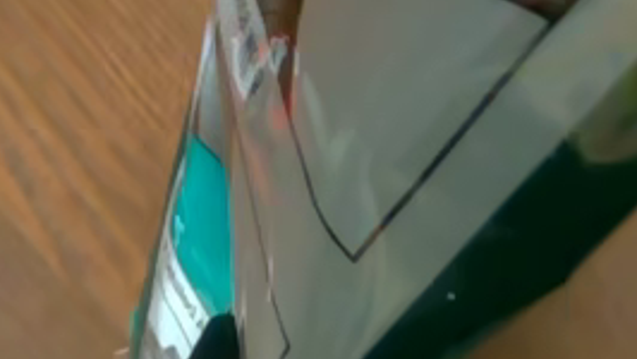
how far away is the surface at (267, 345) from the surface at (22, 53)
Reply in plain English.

Straight-line distance, the surface at (22, 53) to the surface at (267, 345): 12.7 inches.

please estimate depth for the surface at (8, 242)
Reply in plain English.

The surface at (8, 242) lies at roughly 13.6 inches from the camera.

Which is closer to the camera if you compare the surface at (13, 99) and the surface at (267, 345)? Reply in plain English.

Between the surface at (13, 99) and the surface at (267, 345), the one that comes first in depth is the surface at (267, 345).

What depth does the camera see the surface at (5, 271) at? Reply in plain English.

Along the camera's viewing axis, the surface at (5, 271) is 13.5 inches out.

